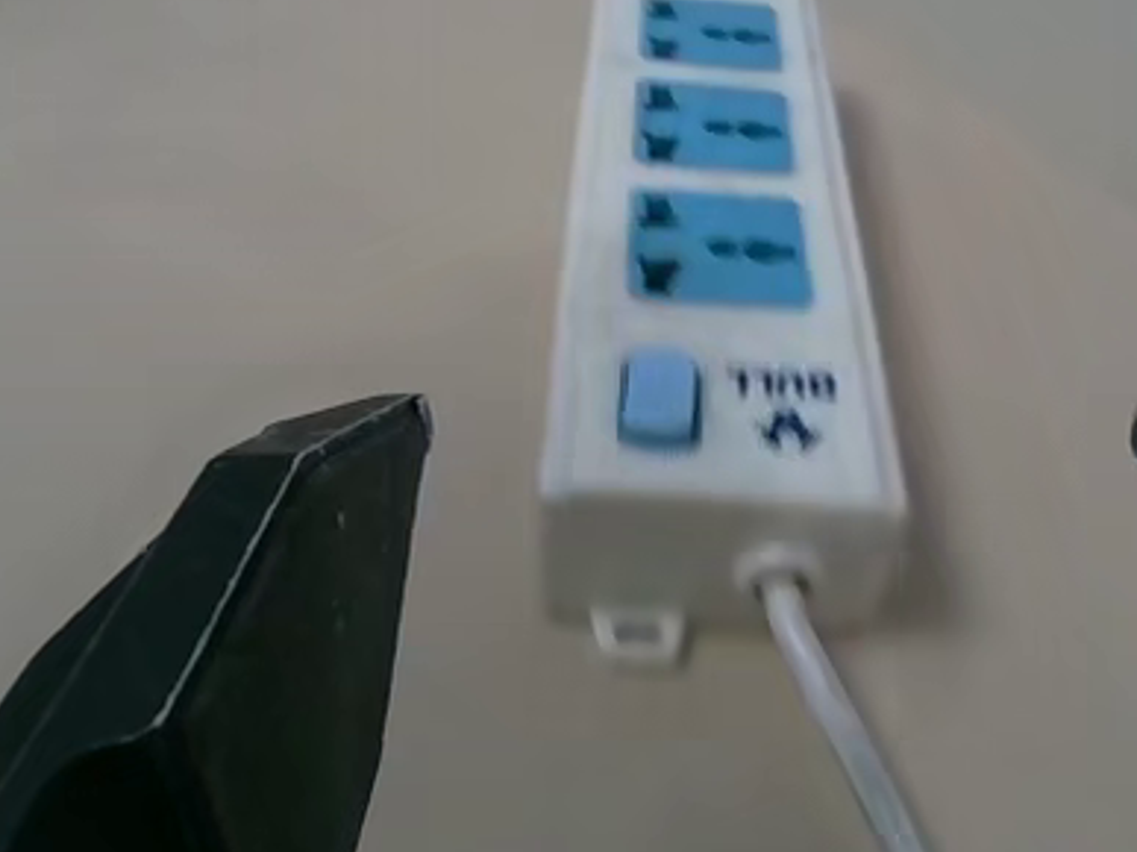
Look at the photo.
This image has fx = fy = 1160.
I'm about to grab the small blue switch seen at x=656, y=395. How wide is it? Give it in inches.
0.5 inches
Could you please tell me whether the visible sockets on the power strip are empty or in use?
Empty, with nothing plugged in.
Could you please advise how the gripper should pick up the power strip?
Grip its sides, not the cord.
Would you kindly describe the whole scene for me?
A white power strip with blue socket panels, a blue switch and BULL branding lies on a plain beige surface, with a pale cord coming out of its near end. A dark gripper finger reaches in from the lower left, and a small dark bit shows at the right edge. The image is somewhat blurry.
